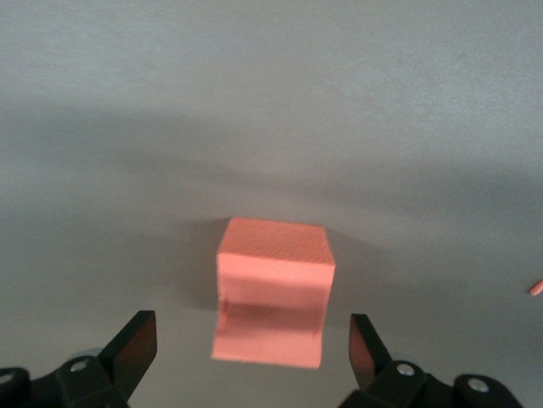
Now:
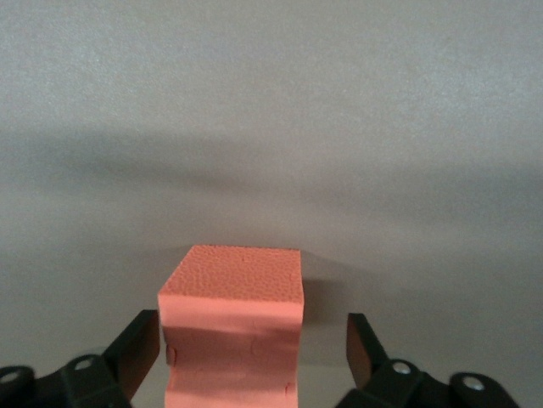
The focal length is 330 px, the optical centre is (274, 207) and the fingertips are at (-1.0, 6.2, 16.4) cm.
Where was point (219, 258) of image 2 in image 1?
[258, 229]
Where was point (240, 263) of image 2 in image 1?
[276, 233]
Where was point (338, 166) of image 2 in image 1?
[362, 157]
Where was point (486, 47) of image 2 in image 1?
[494, 64]
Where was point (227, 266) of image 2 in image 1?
[267, 235]
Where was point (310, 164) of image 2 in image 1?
[338, 154]
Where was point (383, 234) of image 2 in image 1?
[394, 216]
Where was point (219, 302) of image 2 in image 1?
[267, 262]
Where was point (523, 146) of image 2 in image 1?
[517, 150]
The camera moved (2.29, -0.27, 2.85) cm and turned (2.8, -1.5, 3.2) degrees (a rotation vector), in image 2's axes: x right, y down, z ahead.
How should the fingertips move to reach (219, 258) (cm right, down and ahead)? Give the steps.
Same point in image 1: (258, 229)
Lens distortion: small
With the camera's turn undone = (258, 229) rotated by (-2.8, 1.5, -3.2) degrees = (268, 246)
Parallax in x = 268 - 219 = 49 px
Pixels from centre = 268 - 274 = -6 px
Depth = (focal length · move right - pixels from centre · move ahead) / parallax = (330 · 2.29 - (-6) · 2.85) / 49 = (755.7 - (-17.1)) / 49 = 772.8 / 49 = 15.8 cm
Right of the camera = (x - centre x) · depth / focal length = (219 - 274) · 15.8 / 330 = -2.6 cm
Down from the camera = (y - centre y) · depth / focal length = (258 - 207) · 15.8 / 330 = 2.4 cm
Offset = (right, down, depth) - fingertips = (-2.6, 2.4, 15.8) - (-1.0, 6.2, 16.4) = (-1.6, -3.8, -0.6) cm
Between the fingers? no
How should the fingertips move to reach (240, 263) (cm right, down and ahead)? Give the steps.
Same point in image 1: (276, 233)
Lens distortion: small
With the camera's turn undone = (276, 233) rotated by (-2.8, 1.5, -3.2) degrees = (287, 249)
Parallax in x = 287 - 240 = 47 px
Pixels from centre = 287 - 274 = 13 px
Depth = (focal length · move right - pixels from centre · move ahead) / parallax = (330 · 2.29 - 13 · 2.85) / 47 = (755.7 - 37.05) / 47 = 718.65 / 47 = 15.3 cm
Right of the camera = (x - centre x) · depth / focal length = (240 - 274) · 15.3 / 330 = -1.6 cm
Down from the camera = (y - centre y) · depth / focal length = (263 - 207) · 15.3 / 330 = 2.6 cm
Offset = (right, down, depth) - fingertips = (-1.6, 2.6, 15.3) - (-1.0, 6.2, 16.4) = (-0.6, -3.6, -1.1) cm
Between the fingers? no
